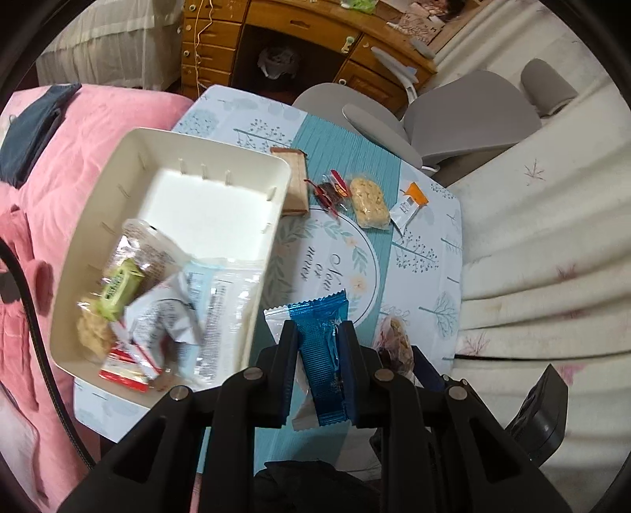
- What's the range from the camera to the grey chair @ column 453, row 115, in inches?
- 21.4 in.
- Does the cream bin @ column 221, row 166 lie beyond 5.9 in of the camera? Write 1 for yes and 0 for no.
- 1
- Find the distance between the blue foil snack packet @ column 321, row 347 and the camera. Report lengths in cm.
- 11.8 cm.
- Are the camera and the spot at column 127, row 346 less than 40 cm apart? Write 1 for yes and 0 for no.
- 1
